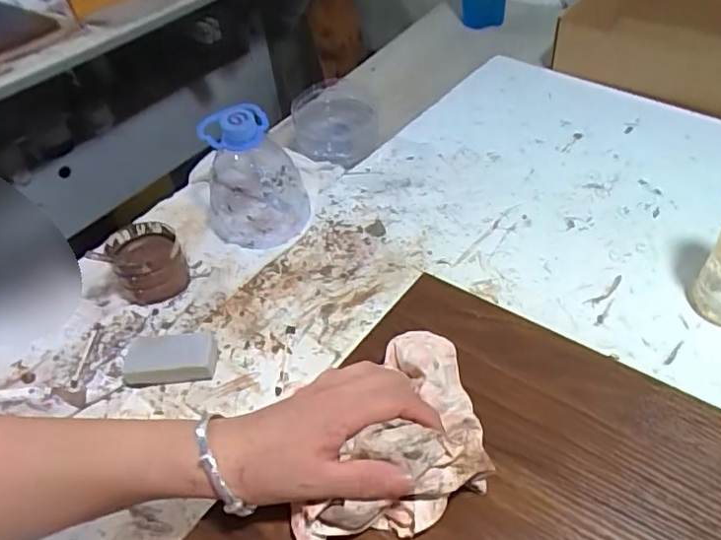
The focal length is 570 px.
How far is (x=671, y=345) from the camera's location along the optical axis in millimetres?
480

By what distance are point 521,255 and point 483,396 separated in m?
0.222

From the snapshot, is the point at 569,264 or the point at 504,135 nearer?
the point at 569,264

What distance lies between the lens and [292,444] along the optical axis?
0.320 m

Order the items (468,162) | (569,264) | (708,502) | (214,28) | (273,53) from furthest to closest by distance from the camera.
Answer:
(273,53)
(214,28)
(468,162)
(569,264)
(708,502)

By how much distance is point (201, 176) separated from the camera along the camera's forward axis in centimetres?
72.9

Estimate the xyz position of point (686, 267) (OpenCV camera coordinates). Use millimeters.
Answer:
(321, -3, 535)

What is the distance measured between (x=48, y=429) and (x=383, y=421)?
7.35 inches

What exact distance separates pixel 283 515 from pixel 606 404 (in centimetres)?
22.7

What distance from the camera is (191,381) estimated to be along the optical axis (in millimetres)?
498

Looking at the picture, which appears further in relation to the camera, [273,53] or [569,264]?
[273,53]

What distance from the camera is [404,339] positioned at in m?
0.411

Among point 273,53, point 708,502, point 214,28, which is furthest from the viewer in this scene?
point 273,53

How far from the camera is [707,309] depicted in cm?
48.9

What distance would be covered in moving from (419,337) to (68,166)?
5.033 ft

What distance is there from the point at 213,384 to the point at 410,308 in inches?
7.16

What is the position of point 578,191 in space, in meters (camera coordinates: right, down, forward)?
(0.249, -0.090, 0.633)

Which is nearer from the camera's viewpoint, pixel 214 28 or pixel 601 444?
pixel 601 444

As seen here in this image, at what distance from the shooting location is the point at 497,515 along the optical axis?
343mm

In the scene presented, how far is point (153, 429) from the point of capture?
1.120ft

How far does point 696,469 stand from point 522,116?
0.504m

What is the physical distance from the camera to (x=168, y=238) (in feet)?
1.913

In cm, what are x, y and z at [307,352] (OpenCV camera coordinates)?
(-4.7, 7.3, 51.4)
